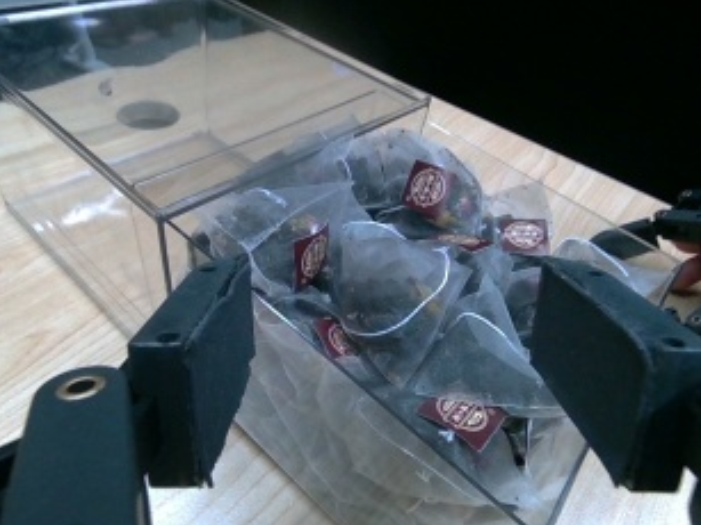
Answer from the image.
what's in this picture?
a gripper is held over a clear plastic box full of mesh tea bags with dark red tags, sitting on a light wooden surface.
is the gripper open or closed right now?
the gripper is open.
Depth check: which is nearer the camera, the tea bags at [398, 286] or the spot at pixel [224, 170]?
The tea bags at [398, 286].
The spot at pixel [222, 53]: less than 100 mm from camera? Return a boolean.
False
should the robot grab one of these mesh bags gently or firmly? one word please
gently
The spot at pixel [414, 336] or the spot at pixel [218, 480]: which one is farther away from the camera?
The spot at pixel [218, 480].
For this image, determine the depth of the spot at pixel [135, 167]. (Unit: mm)
348 mm.
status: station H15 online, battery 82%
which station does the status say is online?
station H15
